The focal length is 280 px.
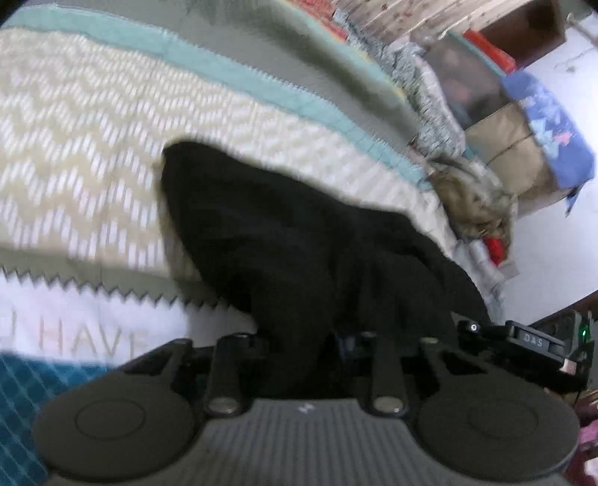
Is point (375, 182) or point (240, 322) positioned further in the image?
point (375, 182)

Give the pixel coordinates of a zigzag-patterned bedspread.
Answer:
(75, 157)

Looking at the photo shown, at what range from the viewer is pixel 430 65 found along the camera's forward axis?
106.4 cm

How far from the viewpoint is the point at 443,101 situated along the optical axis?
0.885m

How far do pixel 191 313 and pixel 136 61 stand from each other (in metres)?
0.290

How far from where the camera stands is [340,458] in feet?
0.142

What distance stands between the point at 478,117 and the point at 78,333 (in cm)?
129.7

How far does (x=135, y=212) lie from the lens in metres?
0.162

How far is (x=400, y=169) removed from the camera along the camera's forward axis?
59.2 cm

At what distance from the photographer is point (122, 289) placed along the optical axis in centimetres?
13.6

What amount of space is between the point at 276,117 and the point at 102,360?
342mm

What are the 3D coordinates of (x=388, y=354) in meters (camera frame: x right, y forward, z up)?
(0.026, 0.082, -0.031)

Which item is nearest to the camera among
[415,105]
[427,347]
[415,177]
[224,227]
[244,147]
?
[427,347]

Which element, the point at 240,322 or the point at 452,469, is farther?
the point at 240,322

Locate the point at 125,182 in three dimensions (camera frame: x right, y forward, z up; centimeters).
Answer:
(-13.0, 16.5, 5.3)

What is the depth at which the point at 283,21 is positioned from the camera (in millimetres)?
396

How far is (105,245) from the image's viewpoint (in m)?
0.138

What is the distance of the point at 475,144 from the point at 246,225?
102.8 centimetres
